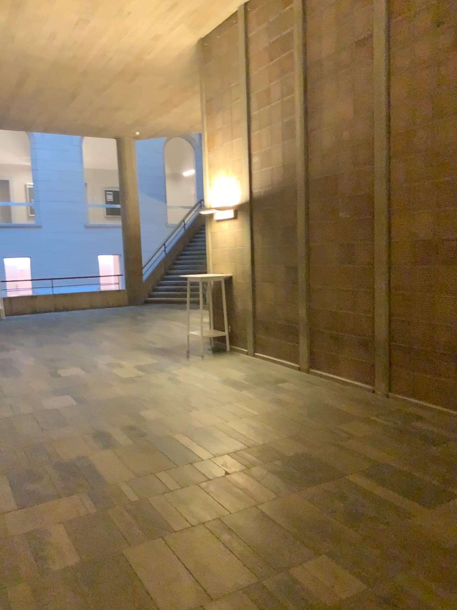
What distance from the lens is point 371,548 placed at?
2568 mm

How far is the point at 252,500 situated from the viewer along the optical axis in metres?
3.10

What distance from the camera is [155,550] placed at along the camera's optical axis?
260 centimetres

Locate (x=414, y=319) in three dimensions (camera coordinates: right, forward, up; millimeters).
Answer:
(1746, 4738, -196)

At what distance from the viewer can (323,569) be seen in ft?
7.91

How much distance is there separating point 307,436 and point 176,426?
1129 mm

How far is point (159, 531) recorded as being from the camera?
9.11 feet

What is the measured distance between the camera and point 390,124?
488cm

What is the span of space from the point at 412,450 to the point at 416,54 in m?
3.41

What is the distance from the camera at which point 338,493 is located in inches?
124

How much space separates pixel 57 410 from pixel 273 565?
3.05 m

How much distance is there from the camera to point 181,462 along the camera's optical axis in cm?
368

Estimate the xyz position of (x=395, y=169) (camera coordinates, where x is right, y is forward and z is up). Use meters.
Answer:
(1.60, 4.84, 1.23)

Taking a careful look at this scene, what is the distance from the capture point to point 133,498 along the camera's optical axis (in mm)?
3162

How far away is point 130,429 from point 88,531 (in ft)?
5.16

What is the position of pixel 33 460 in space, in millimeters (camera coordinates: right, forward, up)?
(-1447, 3775, -1203)
